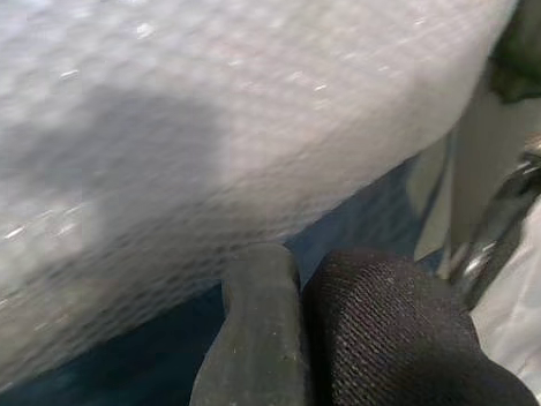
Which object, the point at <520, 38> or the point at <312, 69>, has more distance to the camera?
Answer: the point at <520, 38>
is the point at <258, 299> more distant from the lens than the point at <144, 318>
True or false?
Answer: false
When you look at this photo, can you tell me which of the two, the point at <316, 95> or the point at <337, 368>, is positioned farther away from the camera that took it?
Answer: the point at <316, 95>
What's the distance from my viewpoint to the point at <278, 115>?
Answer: 196 mm
